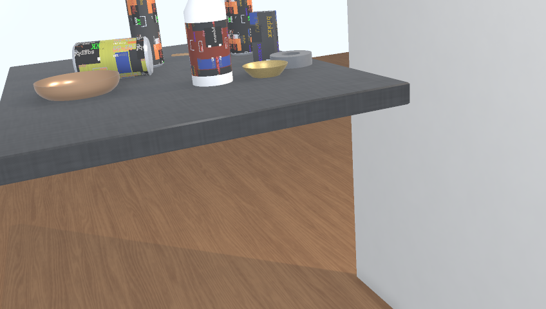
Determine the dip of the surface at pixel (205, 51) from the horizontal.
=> 90°
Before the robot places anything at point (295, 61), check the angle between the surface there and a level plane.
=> 90°
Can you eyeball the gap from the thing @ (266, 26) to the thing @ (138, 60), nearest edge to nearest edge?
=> 6.9 in
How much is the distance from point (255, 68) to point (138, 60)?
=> 8.4 in
